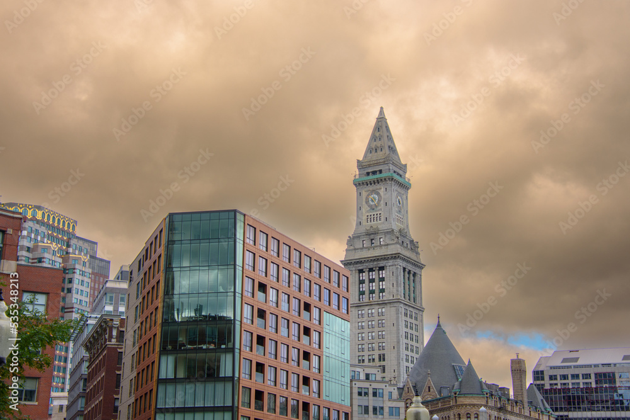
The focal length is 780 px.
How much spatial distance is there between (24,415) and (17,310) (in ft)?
53.1

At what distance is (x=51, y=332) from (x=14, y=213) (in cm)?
1731

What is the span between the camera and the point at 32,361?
45.5m

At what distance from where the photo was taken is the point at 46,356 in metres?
47.4

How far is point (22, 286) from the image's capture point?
5869 cm

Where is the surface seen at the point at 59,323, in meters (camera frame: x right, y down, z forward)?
(-15.90, 7.10, 48.34)

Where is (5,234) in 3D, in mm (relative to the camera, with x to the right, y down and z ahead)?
(-23730, 1887, 59656)

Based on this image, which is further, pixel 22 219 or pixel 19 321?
pixel 22 219

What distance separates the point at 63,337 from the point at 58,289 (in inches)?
533

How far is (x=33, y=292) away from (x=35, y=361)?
959cm

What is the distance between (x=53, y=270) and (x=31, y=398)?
9.70 meters

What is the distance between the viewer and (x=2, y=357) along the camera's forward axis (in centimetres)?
1764

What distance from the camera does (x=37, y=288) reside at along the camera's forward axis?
5916cm

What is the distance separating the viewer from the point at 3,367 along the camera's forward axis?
42.2 metres

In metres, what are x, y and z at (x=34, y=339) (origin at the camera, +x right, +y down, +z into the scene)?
(-16.42, 7.55, 45.44)

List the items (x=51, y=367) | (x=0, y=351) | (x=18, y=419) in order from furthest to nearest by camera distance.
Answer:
(x=51, y=367)
(x=18, y=419)
(x=0, y=351)

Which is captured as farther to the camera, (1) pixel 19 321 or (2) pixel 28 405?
(2) pixel 28 405

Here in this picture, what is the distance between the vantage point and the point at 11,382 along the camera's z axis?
51219mm

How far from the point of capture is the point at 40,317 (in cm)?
4975

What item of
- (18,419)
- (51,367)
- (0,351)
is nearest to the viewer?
(0,351)

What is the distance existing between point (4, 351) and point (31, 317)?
3099cm

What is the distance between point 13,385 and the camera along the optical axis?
47719 millimetres

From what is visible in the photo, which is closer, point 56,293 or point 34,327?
point 34,327
